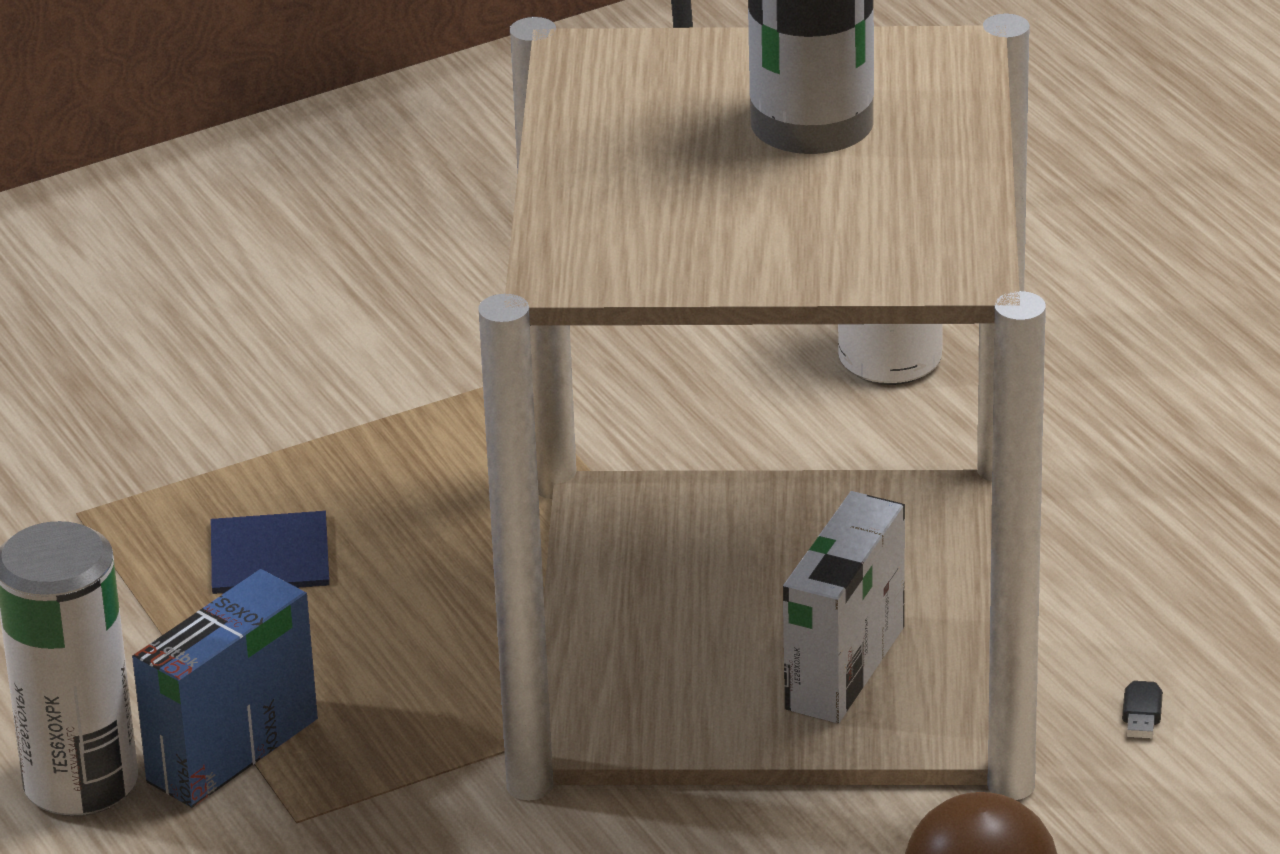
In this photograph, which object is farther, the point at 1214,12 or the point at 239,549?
the point at 1214,12

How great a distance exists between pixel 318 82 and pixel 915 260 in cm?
71.0

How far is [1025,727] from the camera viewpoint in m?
2.180

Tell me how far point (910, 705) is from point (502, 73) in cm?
62.7

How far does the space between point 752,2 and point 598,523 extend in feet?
1.101

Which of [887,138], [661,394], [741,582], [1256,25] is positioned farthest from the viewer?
[1256,25]

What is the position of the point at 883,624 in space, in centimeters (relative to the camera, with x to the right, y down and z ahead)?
(11.3, 9.2, 226.3)

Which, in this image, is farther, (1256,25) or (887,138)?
(1256,25)

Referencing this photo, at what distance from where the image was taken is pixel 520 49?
2.256m

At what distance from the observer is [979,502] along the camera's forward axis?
237.4 cm

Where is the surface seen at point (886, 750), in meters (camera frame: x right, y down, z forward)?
(0.113, 0.148, 2.219)

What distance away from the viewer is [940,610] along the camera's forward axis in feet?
7.559

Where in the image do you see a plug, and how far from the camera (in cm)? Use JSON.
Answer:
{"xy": [1142, 708], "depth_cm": 224.3}

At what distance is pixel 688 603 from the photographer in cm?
231.4

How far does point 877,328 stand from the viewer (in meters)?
2.453

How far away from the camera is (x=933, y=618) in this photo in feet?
7.543

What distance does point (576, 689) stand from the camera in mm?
2263

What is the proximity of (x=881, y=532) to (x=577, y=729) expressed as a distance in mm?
167
